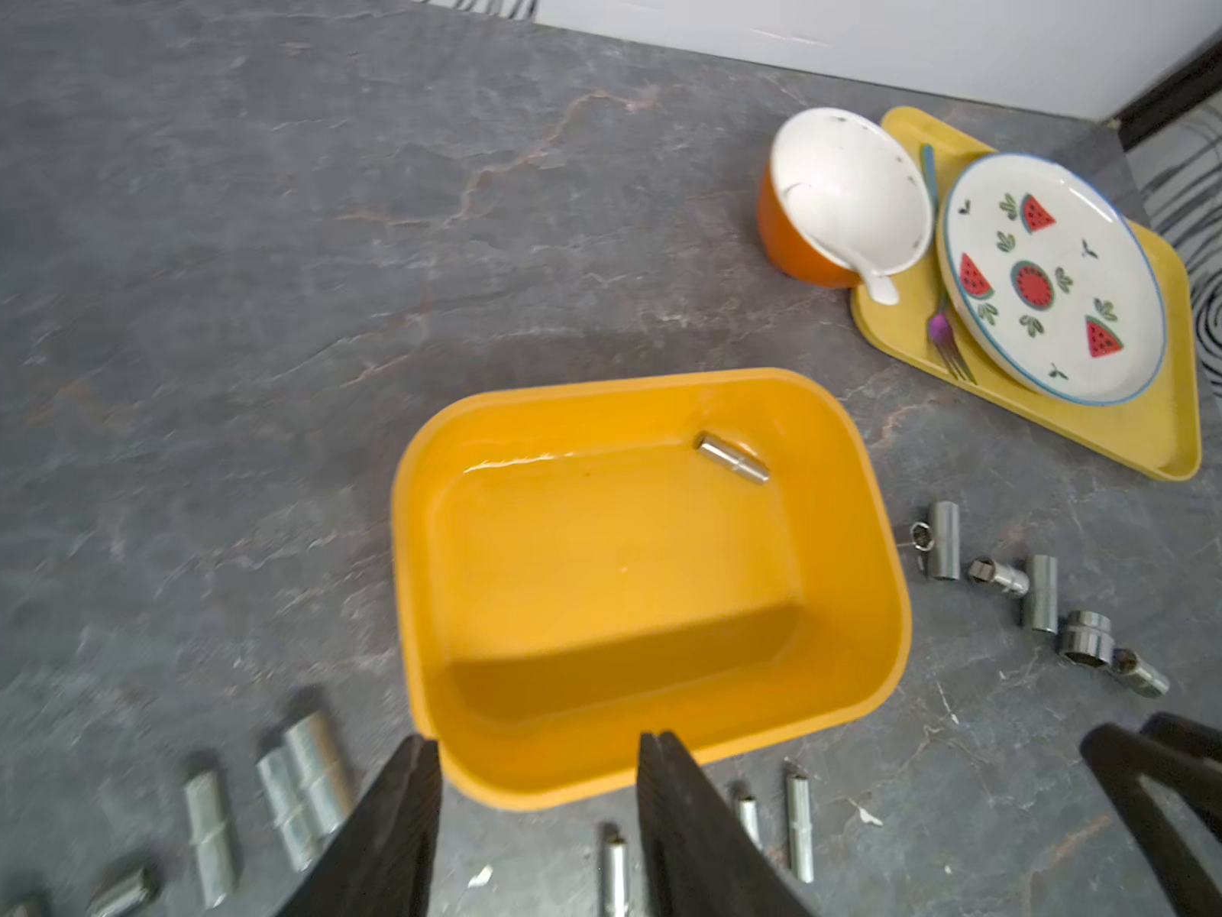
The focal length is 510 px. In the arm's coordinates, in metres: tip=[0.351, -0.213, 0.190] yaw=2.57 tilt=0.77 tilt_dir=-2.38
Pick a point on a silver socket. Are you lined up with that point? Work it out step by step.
Silver socket: at (1084, 644)
Going straight down, the gripper lands at: (461, 665)
Gap right in the image ≈ 0.400 m
Gap up in the image ≈ 0.005 m
Image right, in the arm's axes = (cos(yaw), sin(yaw)) = (cos(2.57), sin(2.57)) = (-0.841, 0.541)
Image up, in the arm's axes = (-sin(yaw), cos(yaw)) = (-0.541, -0.841)
Move = gap right · image right + gap up · image up = 0.400 · (-0.841, 0.541) + 0.005 · (-0.541, -0.841) = (-0.339, 0.212) m
Target = tip + move = (0.351, -0.213) + (-0.339, 0.212) = (0.012, -0.001) m
Length of the move = √((-0.339)² + 0.212²) = 0.400 m
Lined up (within 0.02 m)? 0.400 ≥ 0.02, so no
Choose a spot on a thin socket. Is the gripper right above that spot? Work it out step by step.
Thin socket: at (712, 447)
Going straight down, the gripper lands at: (461, 665)
Gap right in the image ≈ 0.149 m
Gap up in the image ≈ 0.116 m
Image right, in the arm's axes = (cos(yaw), sin(yaw)) = (cos(2.57), sin(2.57)) = (-0.841, 0.541)
Image up, in the arm's axes = (-sin(yaw), cos(yaw)) = (-0.541, -0.841)
Move = gap right · image right + gap up · image up = 0.149 · (-0.841, 0.541) + 0.116 · (-0.541, -0.841) = (-0.188, -0.017) m
Target = tip + move = (0.351, -0.213) + (-0.188, -0.017) = (0.163, -0.230) m
Length of the move = √((-0.188)² + (-0.017)²) = 0.189 m
Lined up (within 0.02 m)? 0.189 ≥ 0.02, so no
